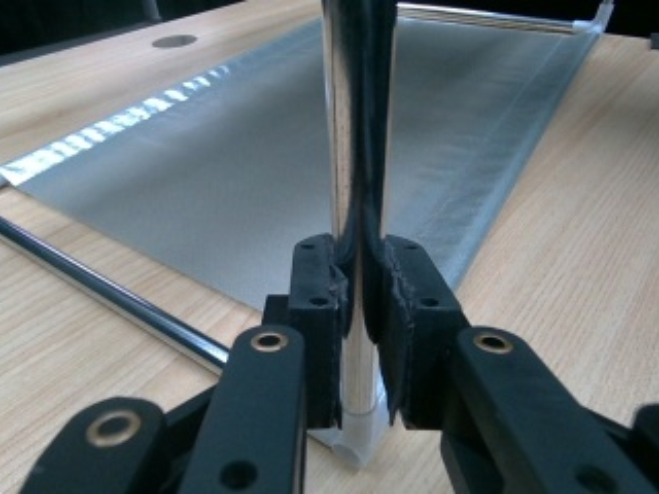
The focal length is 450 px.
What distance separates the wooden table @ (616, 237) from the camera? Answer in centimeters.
21.1

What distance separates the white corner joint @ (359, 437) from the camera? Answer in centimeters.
11.6

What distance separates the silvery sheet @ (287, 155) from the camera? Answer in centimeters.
27.9

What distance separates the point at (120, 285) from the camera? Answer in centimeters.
19.5

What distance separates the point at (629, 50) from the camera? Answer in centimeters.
41.3

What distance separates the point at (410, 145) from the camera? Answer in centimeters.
28.5

